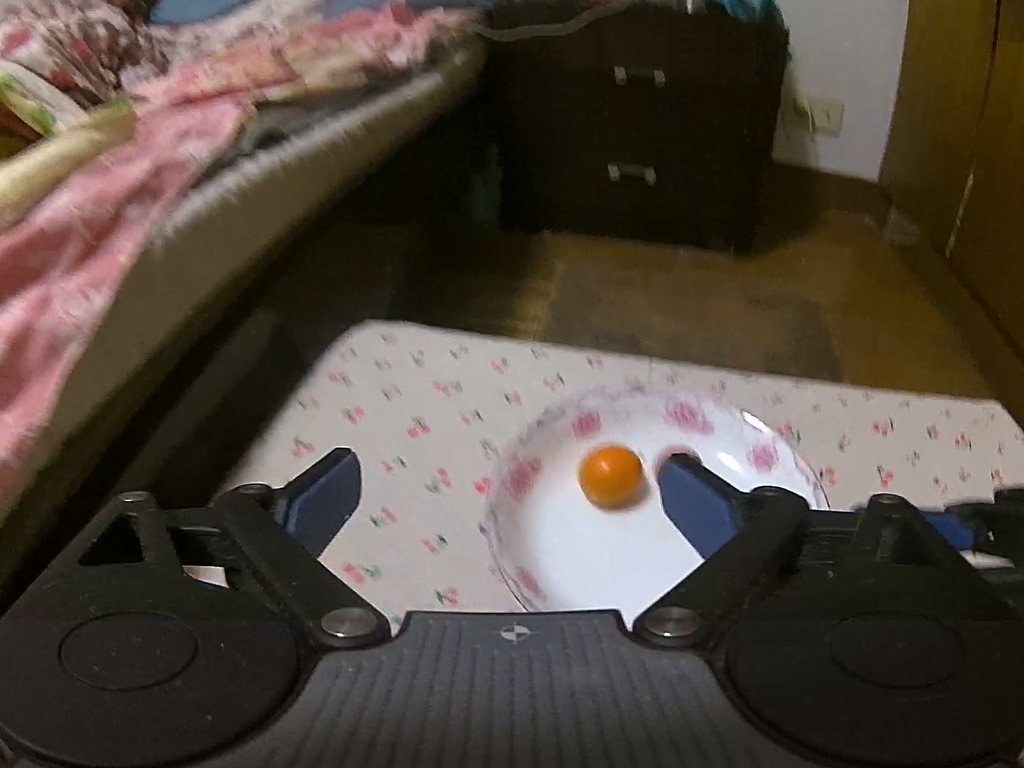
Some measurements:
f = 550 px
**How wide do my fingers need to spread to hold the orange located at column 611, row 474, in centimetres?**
3.6

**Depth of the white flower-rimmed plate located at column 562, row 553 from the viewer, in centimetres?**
26.8

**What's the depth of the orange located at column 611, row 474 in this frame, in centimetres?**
28.5

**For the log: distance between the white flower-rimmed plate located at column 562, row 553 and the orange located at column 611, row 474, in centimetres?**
5.0

